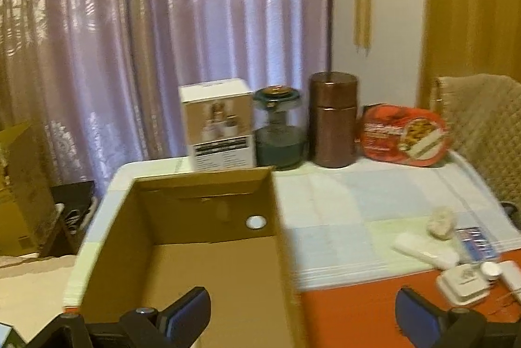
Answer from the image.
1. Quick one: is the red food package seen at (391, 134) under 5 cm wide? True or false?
False
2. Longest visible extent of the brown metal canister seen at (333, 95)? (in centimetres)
20.6
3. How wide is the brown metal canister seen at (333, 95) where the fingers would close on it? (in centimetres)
9.9
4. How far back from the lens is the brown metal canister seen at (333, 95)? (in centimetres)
67.4
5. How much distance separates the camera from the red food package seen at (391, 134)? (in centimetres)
74.8
